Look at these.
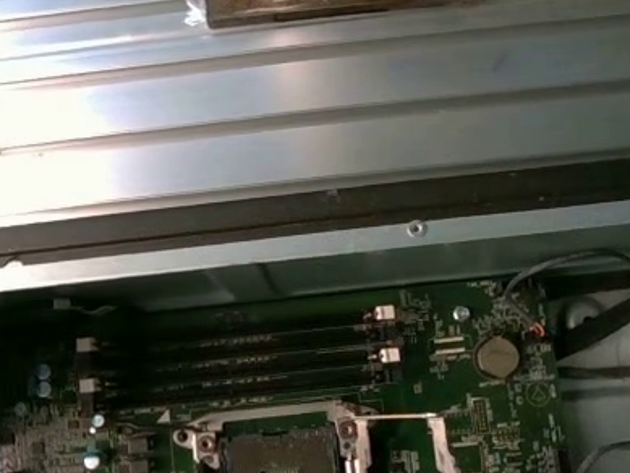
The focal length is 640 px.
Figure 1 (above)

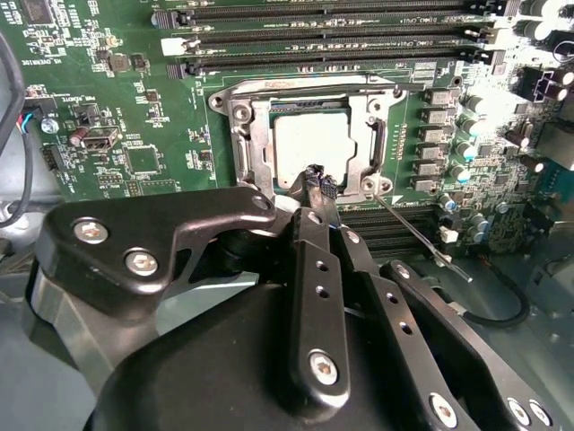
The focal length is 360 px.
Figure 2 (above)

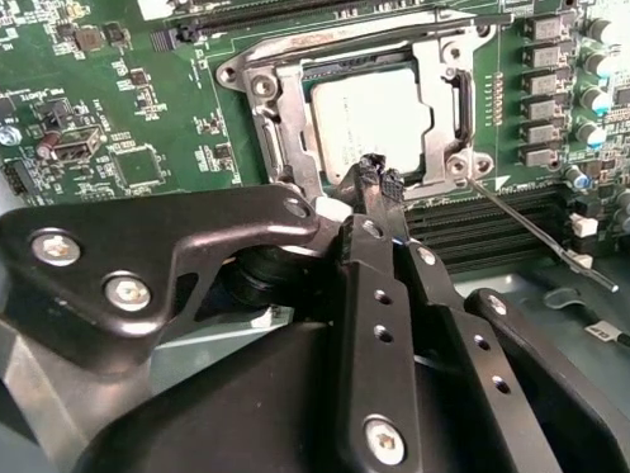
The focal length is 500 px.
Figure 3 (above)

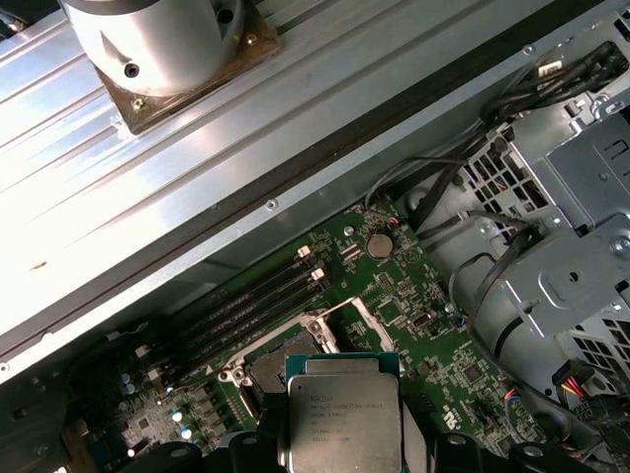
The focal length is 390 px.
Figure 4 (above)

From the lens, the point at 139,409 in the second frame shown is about 5 centimeters away.
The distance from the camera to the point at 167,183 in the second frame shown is 21 centimeters.
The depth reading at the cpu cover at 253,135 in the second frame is 19 centimeters.
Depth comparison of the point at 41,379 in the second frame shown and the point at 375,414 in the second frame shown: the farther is the point at 41,379 in the second frame shown.
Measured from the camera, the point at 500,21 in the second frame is 17 centimeters away.
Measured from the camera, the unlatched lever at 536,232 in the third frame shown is 22 centimeters away.
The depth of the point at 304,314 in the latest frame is 31 centimeters.
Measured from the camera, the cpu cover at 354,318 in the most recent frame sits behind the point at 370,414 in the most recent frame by 17 centimeters.
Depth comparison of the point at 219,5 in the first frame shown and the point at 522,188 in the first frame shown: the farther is the point at 219,5 in the first frame shown.
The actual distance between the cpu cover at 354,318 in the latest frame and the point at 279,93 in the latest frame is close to 20 centimeters.
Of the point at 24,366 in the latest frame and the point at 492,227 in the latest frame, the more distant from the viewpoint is the point at 492,227 in the latest frame.
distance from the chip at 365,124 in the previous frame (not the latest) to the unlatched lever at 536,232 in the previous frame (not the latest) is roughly 10 centimeters
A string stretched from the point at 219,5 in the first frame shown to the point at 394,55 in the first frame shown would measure 10 centimeters.
